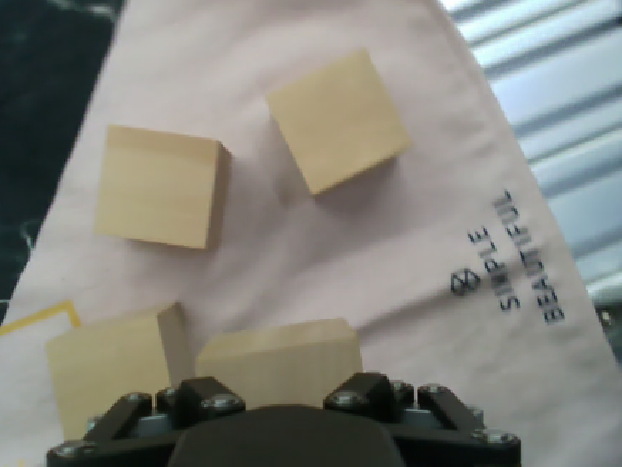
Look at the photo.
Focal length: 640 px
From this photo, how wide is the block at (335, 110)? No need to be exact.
2 in
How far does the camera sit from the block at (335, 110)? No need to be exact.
13 in
